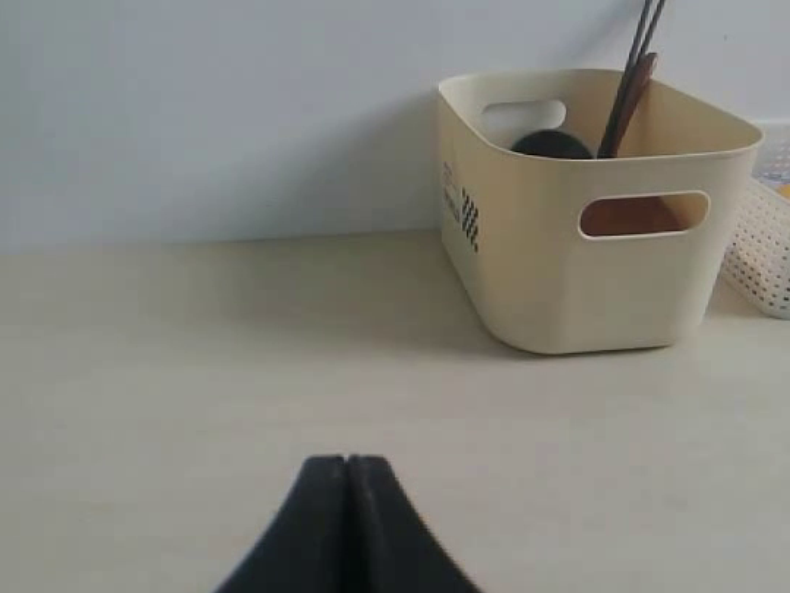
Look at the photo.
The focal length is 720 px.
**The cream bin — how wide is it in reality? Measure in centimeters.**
23.4

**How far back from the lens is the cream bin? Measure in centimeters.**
45.5

